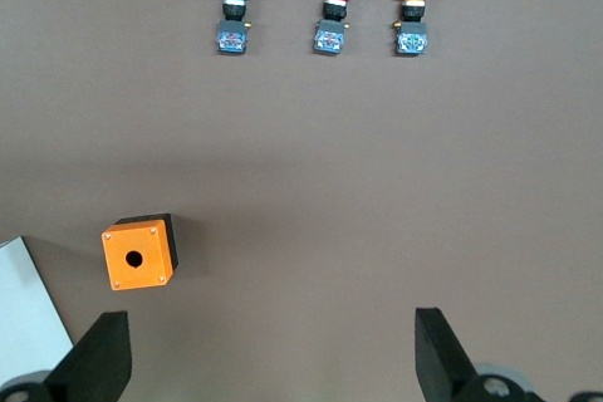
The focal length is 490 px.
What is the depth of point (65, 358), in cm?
12.0
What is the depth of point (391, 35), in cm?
63.5
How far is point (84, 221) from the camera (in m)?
0.67
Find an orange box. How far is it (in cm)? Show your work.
Pixel: (138, 245)
Endpoints: (134, 218), (145, 286)
Size in pixels = √((145 - 134)² + (286 - 218)²) = 69 px
Actual size ≈ 8.9 cm
Distance from the camera = focal length · actual size / size in pixels = 490 · 8.9 / 69 = 63.2 cm
